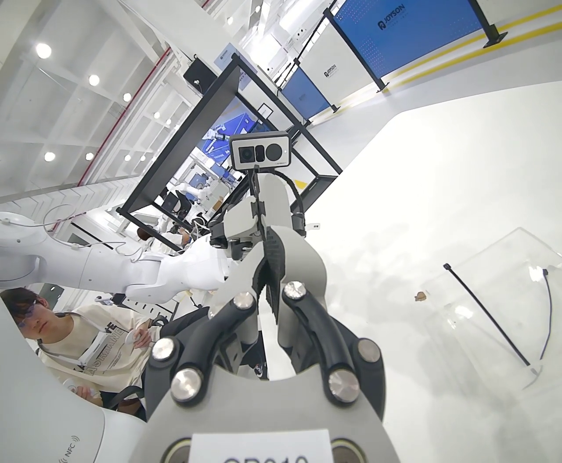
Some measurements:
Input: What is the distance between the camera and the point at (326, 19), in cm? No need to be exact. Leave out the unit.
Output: 192
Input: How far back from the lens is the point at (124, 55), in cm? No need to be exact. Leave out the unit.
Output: 336
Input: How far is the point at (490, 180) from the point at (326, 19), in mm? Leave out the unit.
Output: 2591
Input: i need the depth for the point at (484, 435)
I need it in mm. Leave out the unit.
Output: 127
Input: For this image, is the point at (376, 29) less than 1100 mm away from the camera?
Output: no
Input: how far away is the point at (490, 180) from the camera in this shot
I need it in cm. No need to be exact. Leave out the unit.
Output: 24
